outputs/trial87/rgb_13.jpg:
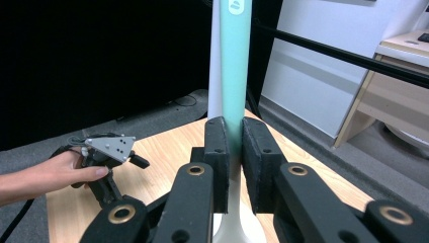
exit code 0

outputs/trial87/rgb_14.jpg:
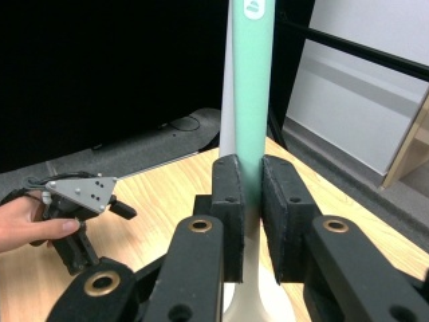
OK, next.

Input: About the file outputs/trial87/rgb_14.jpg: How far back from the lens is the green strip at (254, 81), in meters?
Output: approx. 0.09 m
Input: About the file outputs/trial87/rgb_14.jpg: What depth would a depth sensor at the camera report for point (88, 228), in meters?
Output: approx. 0.50 m
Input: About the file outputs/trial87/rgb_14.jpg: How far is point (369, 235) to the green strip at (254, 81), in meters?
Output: approx. 0.52 m
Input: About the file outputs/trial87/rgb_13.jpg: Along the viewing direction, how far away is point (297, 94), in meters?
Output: approx. 1.73 m
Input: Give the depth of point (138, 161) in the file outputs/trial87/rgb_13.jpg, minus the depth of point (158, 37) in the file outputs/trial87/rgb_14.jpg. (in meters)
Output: -1.05 m
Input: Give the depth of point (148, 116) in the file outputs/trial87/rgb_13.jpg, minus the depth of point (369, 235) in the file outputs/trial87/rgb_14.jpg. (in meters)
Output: 1.28 m
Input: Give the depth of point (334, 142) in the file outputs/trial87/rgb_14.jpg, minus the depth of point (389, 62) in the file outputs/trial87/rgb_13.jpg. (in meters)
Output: 0.58 m
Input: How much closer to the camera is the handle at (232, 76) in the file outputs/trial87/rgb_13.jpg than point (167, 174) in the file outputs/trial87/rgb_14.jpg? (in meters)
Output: 0.53 m
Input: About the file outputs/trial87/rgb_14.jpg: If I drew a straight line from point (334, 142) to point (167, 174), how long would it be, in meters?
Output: approx. 1.40 m
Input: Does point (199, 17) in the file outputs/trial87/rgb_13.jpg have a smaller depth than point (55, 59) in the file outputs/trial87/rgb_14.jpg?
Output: no
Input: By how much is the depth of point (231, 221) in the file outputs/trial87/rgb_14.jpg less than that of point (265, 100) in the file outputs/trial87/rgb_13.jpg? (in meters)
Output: 1.95 m
